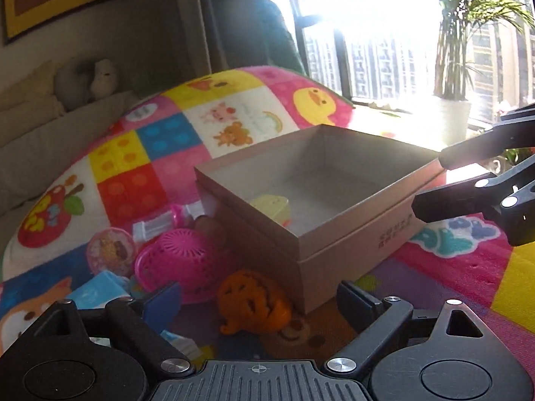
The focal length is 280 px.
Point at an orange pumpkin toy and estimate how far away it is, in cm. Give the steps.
Location: (253, 301)
Edge pixels: (217, 302), (290, 302)
Apparent span = 290 - 217 = 73 px
Real span ≈ 5.3 cm
Distance = focal length × real span / apparent span = 280 × 5.3 / 73 = 20.3 cm
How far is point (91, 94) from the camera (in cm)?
98.7
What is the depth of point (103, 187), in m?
0.399
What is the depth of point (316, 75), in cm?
296.5
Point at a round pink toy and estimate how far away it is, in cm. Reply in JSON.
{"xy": [111, 250], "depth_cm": 25.4}
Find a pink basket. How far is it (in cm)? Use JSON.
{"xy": [181, 256], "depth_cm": 20.7}
